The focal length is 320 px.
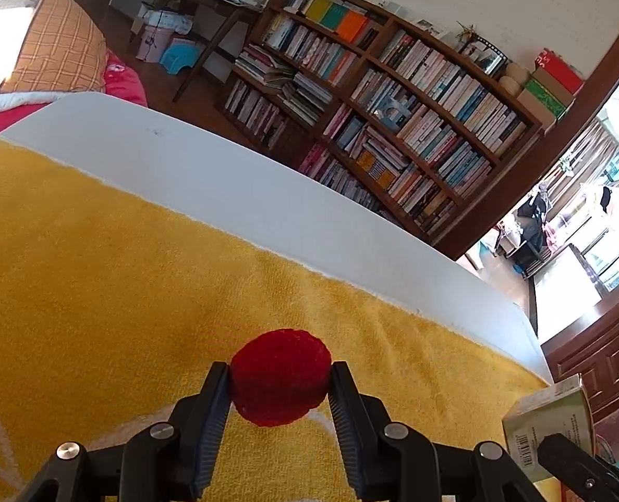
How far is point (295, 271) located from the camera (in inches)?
8.70

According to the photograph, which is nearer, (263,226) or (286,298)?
(286,298)

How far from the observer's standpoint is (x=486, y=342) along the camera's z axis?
303 millimetres

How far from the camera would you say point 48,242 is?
0.131m

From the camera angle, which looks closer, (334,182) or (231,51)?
(334,182)

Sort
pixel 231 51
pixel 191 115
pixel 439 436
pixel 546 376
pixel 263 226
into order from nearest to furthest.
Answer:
pixel 439 436
pixel 263 226
pixel 546 376
pixel 191 115
pixel 231 51

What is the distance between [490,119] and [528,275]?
3760mm

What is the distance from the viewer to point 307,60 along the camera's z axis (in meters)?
1.597

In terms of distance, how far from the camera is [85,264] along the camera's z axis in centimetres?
13.7

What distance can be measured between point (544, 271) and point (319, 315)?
4989 millimetres

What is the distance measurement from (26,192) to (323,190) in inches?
11.43

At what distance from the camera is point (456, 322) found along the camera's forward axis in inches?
12.16

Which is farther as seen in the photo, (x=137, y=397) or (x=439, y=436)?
(x=439, y=436)

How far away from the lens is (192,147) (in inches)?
11.12

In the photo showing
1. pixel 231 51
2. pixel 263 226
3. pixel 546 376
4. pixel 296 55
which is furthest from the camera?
pixel 231 51

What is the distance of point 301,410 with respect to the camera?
10.4 cm

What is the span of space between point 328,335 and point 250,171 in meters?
0.182

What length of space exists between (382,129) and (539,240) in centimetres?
359.2

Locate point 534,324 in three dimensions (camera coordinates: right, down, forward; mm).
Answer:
(2524, 716, 2868)

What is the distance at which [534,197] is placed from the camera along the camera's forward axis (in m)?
3.265

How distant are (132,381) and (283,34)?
205.6 cm

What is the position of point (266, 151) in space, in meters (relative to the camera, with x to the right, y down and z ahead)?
(-0.253, -0.613, 1.886)

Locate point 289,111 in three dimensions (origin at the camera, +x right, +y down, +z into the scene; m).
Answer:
(-0.096, -0.786, 1.684)
